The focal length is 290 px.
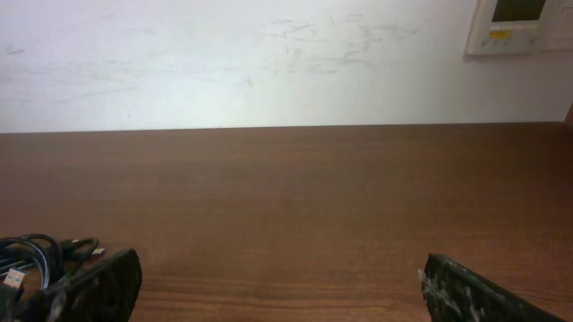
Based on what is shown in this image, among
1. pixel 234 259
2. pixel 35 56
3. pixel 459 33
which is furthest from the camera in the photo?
pixel 35 56

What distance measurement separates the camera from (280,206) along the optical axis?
0.388 metres

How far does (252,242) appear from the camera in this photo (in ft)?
1.092

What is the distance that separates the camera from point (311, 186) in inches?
16.73

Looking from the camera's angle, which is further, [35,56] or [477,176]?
[35,56]

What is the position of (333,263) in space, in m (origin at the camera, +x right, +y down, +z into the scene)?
(0.052, 0.108, 0.304)

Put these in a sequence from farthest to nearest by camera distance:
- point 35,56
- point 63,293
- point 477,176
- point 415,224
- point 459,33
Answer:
point 35,56
point 459,33
point 477,176
point 415,224
point 63,293

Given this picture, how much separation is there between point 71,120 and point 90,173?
233 millimetres

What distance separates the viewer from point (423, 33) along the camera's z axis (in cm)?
52.8

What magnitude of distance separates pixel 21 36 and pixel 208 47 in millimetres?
355

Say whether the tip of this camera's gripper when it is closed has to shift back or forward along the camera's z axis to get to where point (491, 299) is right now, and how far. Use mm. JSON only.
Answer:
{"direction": "back", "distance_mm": 29}

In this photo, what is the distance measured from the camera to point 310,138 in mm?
568

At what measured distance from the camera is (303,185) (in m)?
0.428

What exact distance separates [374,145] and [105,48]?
54.4 cm

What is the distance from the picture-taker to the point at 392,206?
0.380 m

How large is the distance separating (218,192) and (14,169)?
38.5 cm

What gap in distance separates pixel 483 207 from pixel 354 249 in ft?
0.624

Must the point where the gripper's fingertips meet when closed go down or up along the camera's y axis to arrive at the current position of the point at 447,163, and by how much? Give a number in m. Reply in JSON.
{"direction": "up", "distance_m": 0.030}

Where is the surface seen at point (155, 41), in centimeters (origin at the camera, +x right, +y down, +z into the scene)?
(-24.3, -22.5, 54.7)

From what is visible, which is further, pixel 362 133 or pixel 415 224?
pixel 362 133

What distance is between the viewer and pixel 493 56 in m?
0.543

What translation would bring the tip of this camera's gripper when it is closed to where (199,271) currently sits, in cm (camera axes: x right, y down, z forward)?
(-8.8, 8.1, 20.6)

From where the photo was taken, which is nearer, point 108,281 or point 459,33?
point 108,281

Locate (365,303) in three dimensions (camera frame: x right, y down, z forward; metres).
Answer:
(0.074, 0.131, 0.263)

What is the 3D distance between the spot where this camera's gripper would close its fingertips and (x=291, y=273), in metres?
0.215

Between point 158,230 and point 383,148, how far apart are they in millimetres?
384

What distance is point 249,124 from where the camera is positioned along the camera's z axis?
24.67 inches
